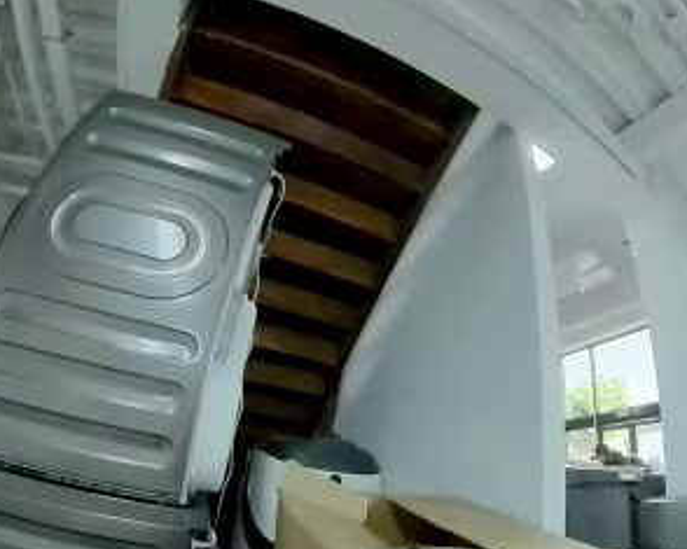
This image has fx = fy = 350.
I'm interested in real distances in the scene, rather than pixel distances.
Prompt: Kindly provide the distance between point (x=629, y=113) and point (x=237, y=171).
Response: That's roughly 1791 mm.

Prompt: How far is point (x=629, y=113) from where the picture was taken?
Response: About 1416 mm.

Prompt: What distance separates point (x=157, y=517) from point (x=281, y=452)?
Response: Around 778 mm, point to point.

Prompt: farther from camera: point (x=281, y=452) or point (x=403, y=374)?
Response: Looks like point (x=403, y=374).

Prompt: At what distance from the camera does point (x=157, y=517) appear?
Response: The depth is 460 mm.

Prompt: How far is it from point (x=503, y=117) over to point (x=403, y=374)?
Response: That's roughly 1226 mm.

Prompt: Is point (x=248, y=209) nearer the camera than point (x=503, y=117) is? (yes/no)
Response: yes

